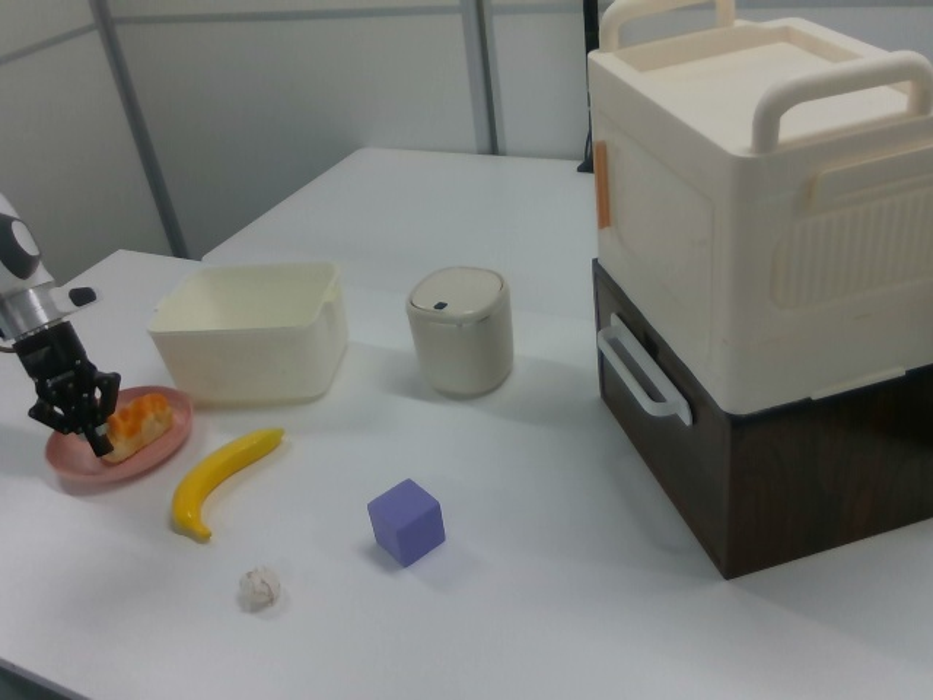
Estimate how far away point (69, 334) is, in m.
1.132
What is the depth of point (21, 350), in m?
1.109
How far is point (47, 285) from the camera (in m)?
1.117
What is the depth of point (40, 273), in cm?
111.5
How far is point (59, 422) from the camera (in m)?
1.153
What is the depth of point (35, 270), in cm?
111.0
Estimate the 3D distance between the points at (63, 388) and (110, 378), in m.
0.064
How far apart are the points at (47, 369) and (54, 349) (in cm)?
2.7
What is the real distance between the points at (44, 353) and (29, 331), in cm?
3.3
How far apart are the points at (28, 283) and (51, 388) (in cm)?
13.8
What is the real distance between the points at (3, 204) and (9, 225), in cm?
9.5
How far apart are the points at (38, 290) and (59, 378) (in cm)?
11.6
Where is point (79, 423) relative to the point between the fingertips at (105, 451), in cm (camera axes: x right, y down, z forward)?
-2.6, -3.8, -2.0
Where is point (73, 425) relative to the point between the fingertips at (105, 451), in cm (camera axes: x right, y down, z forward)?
-3.4, -3.6, -1.9
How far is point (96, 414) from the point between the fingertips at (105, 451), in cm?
5.6
